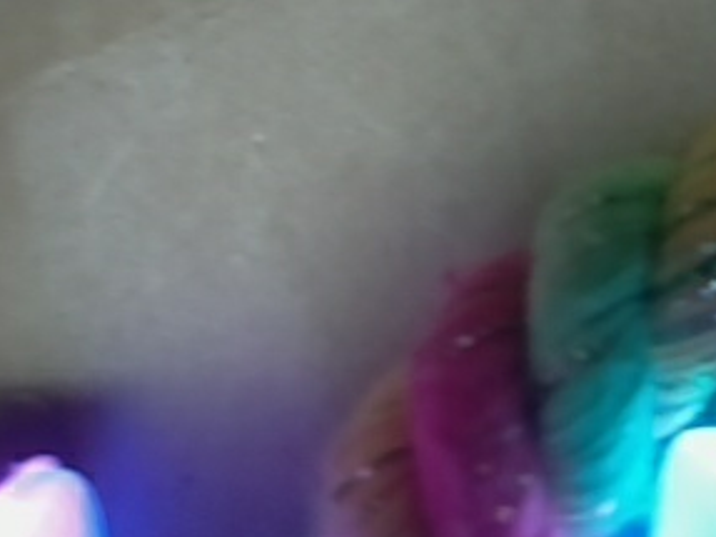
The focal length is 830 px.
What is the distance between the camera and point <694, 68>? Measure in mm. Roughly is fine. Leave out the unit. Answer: 65
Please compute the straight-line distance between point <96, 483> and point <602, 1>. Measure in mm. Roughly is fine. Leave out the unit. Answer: 58
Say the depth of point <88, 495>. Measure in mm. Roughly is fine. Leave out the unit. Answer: 70
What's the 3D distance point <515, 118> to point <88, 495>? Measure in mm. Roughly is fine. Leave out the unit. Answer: 47
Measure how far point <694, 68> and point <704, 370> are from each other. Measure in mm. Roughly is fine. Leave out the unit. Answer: 24
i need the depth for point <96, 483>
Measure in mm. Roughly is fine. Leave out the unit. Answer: 71
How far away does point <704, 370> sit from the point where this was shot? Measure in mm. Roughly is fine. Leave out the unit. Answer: 63
